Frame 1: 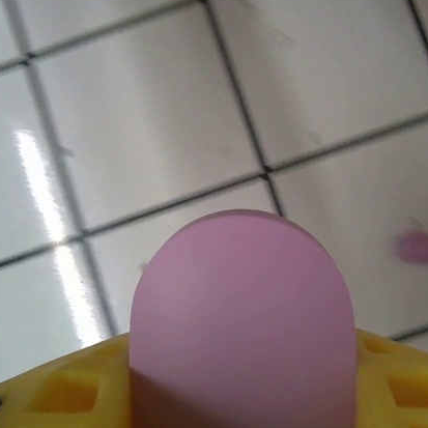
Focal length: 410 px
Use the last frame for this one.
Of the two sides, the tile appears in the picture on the left.
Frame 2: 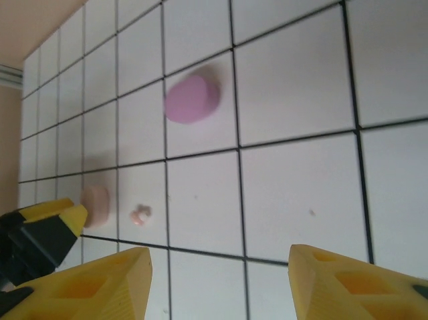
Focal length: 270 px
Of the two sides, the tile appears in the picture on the right.
